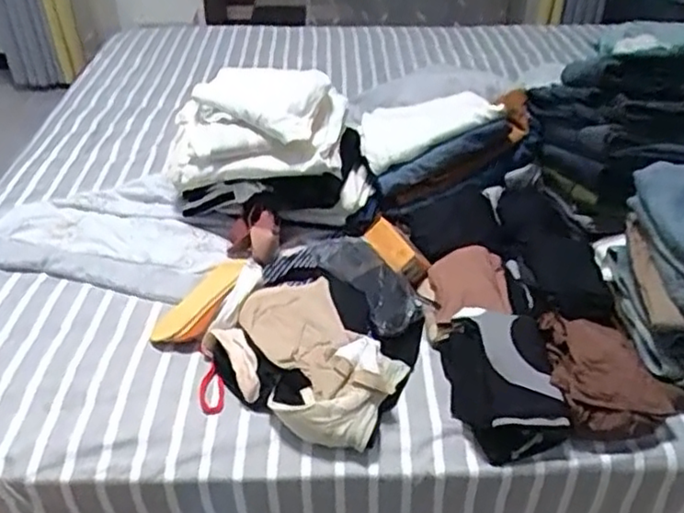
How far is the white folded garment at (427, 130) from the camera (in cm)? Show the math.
Edges: (369, 166), (503, 105)
Actual span ≈ 29.2 cm
Apparent span = sqrt((503 - 369)^2 + (166 - 105)^2) = 147 px
Focal length ≈ 640 px
Distance from the camera = focal length * actual span / apparent span = 640 * 29.2 / 147 = 127.1 cm
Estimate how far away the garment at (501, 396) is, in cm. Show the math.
Edges: (472, 308), (524, 458)
Actual span ≈ 22.1 cm
Apparent span = sqrt((524 - 472)^2 + (458 - 308)^2) = 159 px
Distance from the camera = focal length * actual span / apparent span = 640 * 22.1 / 159 = 89.0 cm
